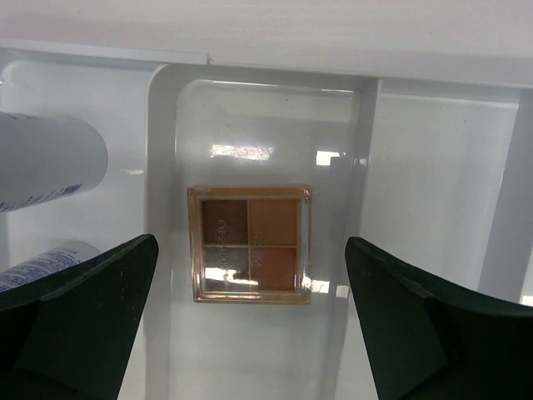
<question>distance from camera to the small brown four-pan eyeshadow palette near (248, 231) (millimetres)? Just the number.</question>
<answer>171</answer>
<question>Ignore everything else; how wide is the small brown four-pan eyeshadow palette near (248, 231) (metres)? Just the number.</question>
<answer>0.064</answer>
